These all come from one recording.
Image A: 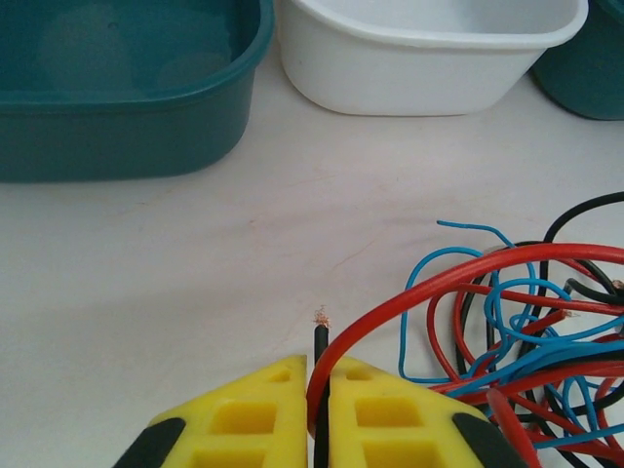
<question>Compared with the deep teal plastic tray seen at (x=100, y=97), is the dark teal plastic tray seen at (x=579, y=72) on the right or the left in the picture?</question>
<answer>Right</answer>
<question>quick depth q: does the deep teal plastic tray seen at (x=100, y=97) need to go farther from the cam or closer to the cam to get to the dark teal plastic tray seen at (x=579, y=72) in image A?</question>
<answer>Farther</answer>
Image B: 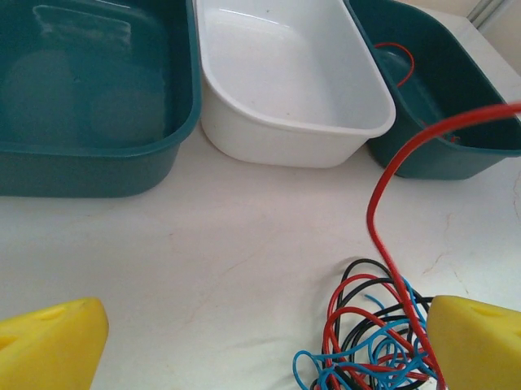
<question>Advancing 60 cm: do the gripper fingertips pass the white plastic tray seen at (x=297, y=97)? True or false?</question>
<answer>True</answer>
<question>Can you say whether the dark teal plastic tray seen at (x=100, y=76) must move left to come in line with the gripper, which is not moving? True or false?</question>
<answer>False</answer>
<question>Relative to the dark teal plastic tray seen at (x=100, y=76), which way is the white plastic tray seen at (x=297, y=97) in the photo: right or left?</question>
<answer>Right</answer>
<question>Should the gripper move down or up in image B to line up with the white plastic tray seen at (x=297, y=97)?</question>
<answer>Up</answer>
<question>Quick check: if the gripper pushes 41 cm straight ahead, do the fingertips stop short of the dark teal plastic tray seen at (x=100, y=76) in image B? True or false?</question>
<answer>False</answer>
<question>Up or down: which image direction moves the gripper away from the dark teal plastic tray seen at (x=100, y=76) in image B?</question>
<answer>Down</answer>
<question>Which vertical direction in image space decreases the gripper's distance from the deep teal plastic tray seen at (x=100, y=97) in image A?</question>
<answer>Up</answer>
